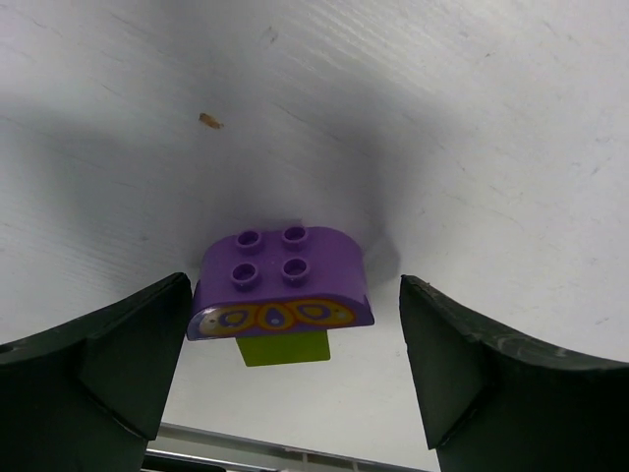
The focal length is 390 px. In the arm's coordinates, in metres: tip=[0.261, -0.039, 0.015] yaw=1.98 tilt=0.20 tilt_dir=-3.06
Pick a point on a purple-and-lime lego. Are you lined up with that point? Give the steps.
Purple-and-lime lego: pixel (296, 279)
Where the gripper would land: (293, 283)
Error right in the image ≈ 0.000 m
Error up in the image ≈ 0.024 m
Image right, in the arm's axes = (cos(yaw), sin(yaw)) = (cos(1.98), sin(1.98)) = (-0.398, 0.917)
Image up, in the arm's axes = (-sin(yaw), cos(yaw)) = (-0.917, -0.398)
Move = error right * image right + error up * image up = 0.000 * (-0.398, 0.917) + 0.024 * (-0.917, -0.398) = (-0.022, -0.010) m
Goal = tip + move = (0.261, -0.039) + (-0.022, -0.010) = (0.239, -0.049) m
Distance to move = sqrt((-0.022)^2 + (-0.010)^2) = 0.024 m
Lined up (within 0.02 m)? 0.024 >= 0.02, so no
